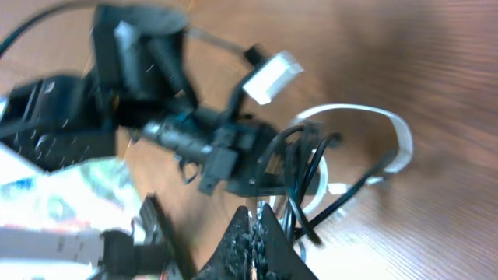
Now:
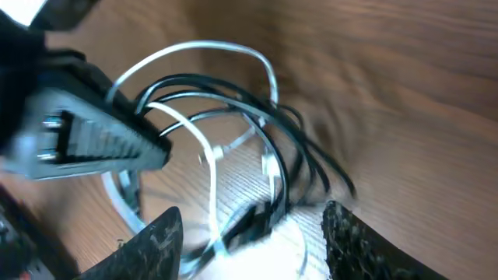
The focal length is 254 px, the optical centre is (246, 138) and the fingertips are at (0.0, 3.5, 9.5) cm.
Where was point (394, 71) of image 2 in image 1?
out of view
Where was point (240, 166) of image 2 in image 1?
[357, 221]
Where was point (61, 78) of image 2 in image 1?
[258, 139]
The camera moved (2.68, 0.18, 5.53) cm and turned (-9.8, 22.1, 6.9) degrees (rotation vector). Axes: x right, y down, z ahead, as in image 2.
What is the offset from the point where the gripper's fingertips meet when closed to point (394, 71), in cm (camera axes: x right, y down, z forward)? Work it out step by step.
Same point in image 1: out of view, so can't triangulate
Depth by eye: about 22.2 cm
Right of the camera: about 13.1 cm
Down from the camera: about -5.9 cm
Offset = (right, down, depth) - fingertips = (13.1, -5.9, 22.2) - (0.0, 3.5, 9.5) = (13.1, -9.4, 12.7) cm
Would the fingertips close on that exact spot? no
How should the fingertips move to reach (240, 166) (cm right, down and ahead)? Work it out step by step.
Same point in image 1: (357, 221)
Lens distortion: small, but the shift is too small to rely on once the turn is undone
Depth by eye: about 28.2 cm
Right of the camera = (x - centre x) * depth / focal length = (240 - 246) * 28.2 / 254 = -0.7 cm
Down from the camera = (y - centre y) * depth / focal length = (166 - 138) * 28.2 / 254 = 3.1 cm
Offset = (right, down, depth) - fingertips = (-0.7, 3.1, 28.2) - (0.0, 3.5, 9.5) = (-0.7, -0.4, 18.7) cm
Would the fingertips close on that exact spot? no
